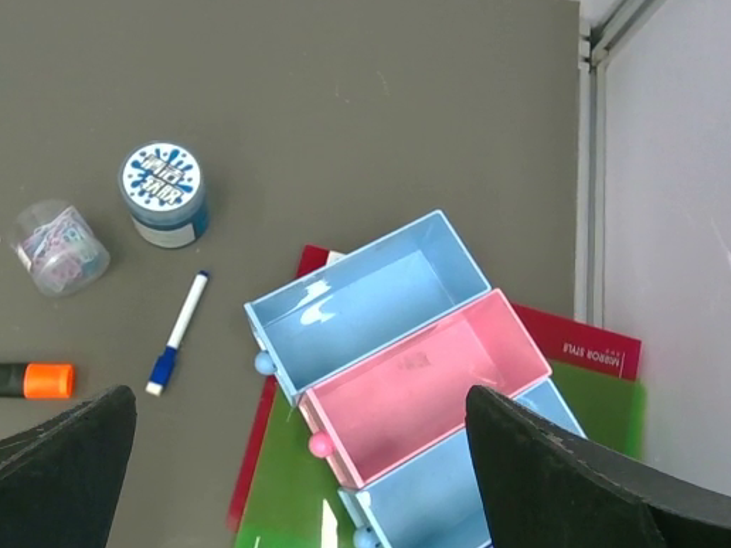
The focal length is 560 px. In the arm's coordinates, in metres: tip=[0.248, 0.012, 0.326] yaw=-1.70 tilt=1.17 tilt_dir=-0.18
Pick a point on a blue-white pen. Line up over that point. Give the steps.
Blue-white pen: at (160, 375)
Going straight down, the gripper lands at: (258, 458)
Offset right in the picture ≈ -0.080 m
Offset up in the picture ≈ 0.063 m
Picture right, in the arm's axes = (cos(yaw), sin(yaw)) = (cos(-1.70), sin(-1.70)) = (-0.129, -0.992)
Picture up, in the arm's axes = (-sin(yaw), cos(yaw)) = (0.992, -0.129)
Move = offset right * picture right + offset up * picture up = -0.080 * (-0.129, -0.992) + 0.063 * (0.992, -0.129) = (0.073, 0.071) m
Goal = tip + move = (0.248, 0.012) + (0.073, 0.071) = (0.321, 0.083) m
Distance to move = sqrt(0.073^2 + 0.071^2) = 0.102 m
Already lined up (within 0.02 m)? 0.102 >= 0.02, so no
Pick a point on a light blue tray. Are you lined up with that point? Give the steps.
Light blue tray: at (343, 312)
Going straight down, the gripper lands at: (258, 458)
Offset right in the picture ≈ 0.068 m
Offset up in the picture ≈ 0.121 m
Picture right, in the arm's axes = (cos(yaw), sin(yaw)) = (cos(-1.70), sin(-1.70)) = (-0.129, -0.992)
Picture up, in the arm's axes = (-sin(yaw), cos(yaw)) = (0.992, -0.129)
Move = offset right * picture right + offset up * picture up = 0.068 * (-0.129, -0.992) + 0.121 * (0.992, -0.129) = (0.111, -0.083) m
Goal = tip + move = (0.248, 0.012) + (0.111, -0.083) = (0.359, -0.071) m
Distance to move = sqrt(0.111^2 + (-0.083)^2) = 0.139 m
Lined up (within 0.02 m)? 0.139 >= 0.02, so no
